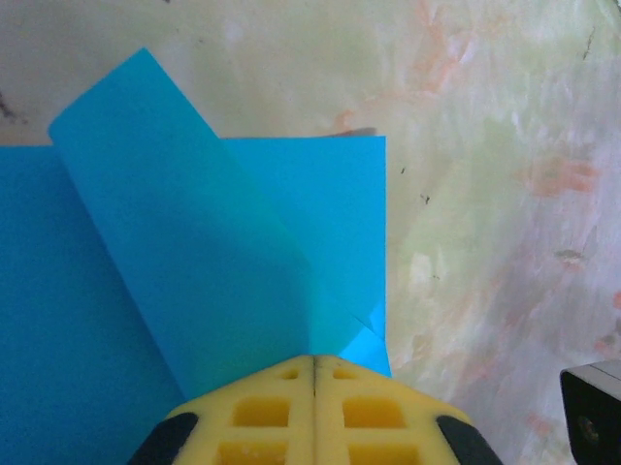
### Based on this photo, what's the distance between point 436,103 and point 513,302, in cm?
My estimate is 11.8 centimetres.

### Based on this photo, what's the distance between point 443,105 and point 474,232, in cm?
My estimate is 5.4 centimetres.

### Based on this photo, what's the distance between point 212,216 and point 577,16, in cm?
My estimate is 23.2 centimetres.

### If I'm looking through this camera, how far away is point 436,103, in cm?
Point 436,103 sits about 12.0 centimetres away.

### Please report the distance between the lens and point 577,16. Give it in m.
Depth: 0.199 metres.

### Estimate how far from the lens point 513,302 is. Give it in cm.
Looks like 18.7 centimetres.

